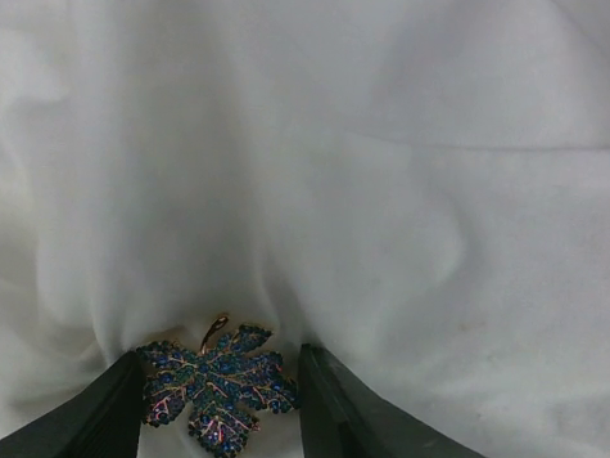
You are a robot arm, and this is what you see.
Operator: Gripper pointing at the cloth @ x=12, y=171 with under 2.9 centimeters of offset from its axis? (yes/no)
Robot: No
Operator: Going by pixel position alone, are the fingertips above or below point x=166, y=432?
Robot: Above
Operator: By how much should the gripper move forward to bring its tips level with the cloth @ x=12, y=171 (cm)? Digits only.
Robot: 4.7
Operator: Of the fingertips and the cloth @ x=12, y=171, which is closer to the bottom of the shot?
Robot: The fingertips
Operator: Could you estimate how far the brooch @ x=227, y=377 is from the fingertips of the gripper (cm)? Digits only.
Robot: 1.0
